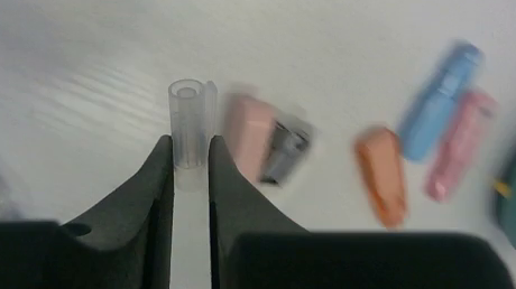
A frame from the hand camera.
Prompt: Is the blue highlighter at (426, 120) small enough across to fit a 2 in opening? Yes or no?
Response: Yes.

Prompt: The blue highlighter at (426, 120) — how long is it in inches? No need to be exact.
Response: 3 in.

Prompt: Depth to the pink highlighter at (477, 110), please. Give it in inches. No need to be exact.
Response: 12 in.

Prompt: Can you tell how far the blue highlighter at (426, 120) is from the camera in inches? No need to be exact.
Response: 11 in.

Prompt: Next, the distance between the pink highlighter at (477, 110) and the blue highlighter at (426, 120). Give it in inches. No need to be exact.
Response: 2 in.

